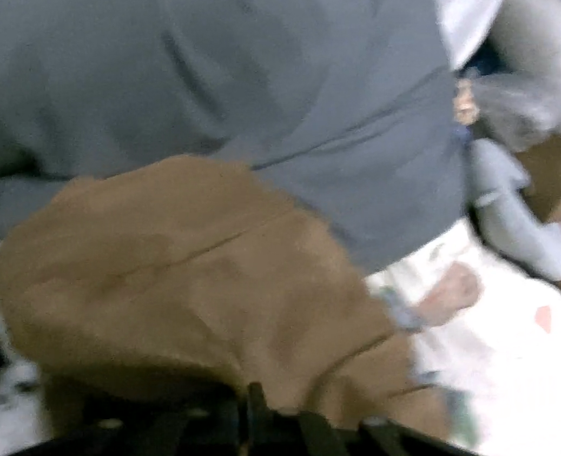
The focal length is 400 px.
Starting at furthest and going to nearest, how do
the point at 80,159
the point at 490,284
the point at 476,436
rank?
1. the point at 490,284
2. the point at 476,436
3. the point at 80,159

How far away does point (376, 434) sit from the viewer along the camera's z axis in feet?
0.271

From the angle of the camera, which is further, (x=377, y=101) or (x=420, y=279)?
(x=420, y=279)

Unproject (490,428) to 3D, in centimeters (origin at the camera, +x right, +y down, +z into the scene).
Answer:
(27.9, 24.1, 41.7)

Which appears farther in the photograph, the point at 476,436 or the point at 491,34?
the point at 491,34

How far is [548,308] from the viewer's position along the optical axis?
1.841 ft

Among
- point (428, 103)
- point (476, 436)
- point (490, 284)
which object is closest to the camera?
point (476, 436)

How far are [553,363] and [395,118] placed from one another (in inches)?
17.57

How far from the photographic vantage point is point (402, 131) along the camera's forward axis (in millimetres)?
472

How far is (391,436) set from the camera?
8.2 cm

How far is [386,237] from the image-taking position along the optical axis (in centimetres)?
52.2

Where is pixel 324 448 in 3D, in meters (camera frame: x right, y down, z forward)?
(0.011, 0.047, 0.077)

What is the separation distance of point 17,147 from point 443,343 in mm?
571

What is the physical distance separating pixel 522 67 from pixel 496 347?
549 mm

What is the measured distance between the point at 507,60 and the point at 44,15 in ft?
2.622

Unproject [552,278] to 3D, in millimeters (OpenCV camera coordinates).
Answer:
(473, 64, 576)

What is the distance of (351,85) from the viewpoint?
1.384ft

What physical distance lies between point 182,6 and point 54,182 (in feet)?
0.703

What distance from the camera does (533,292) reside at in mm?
580

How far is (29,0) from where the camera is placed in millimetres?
269

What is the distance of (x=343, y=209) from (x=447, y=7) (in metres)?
0.408

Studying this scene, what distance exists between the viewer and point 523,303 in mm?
575
